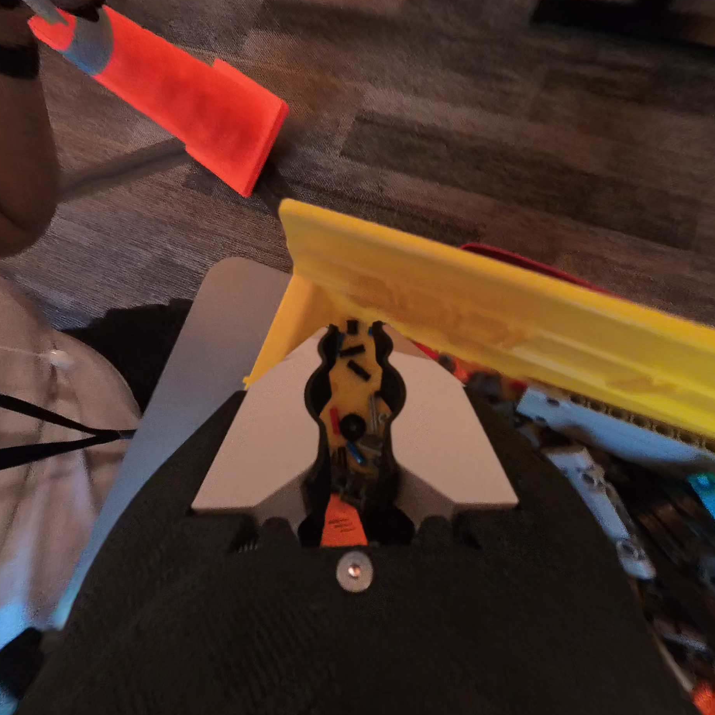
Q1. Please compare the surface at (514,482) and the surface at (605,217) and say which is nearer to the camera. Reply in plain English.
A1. The closer one is the surface at (514,482).

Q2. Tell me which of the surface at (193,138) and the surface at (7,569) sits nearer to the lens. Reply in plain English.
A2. It looks like the surface at (7,569) is nearer.

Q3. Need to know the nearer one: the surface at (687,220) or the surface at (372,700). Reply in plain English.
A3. Looks like the surface at (372,700).

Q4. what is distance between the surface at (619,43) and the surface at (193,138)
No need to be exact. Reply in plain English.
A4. 123 cm

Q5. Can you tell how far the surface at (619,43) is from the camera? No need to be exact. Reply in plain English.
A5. It's roughly 87 cm from the lens.

